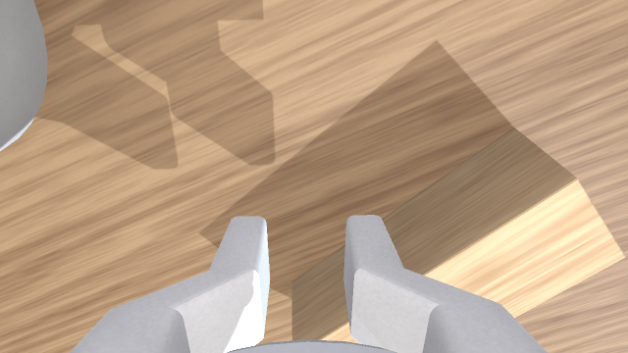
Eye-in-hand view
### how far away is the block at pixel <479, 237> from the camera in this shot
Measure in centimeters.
10.5

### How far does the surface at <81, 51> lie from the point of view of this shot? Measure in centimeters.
10.7

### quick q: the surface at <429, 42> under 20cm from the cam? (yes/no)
Yes.

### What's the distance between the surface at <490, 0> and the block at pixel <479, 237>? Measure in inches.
2.4

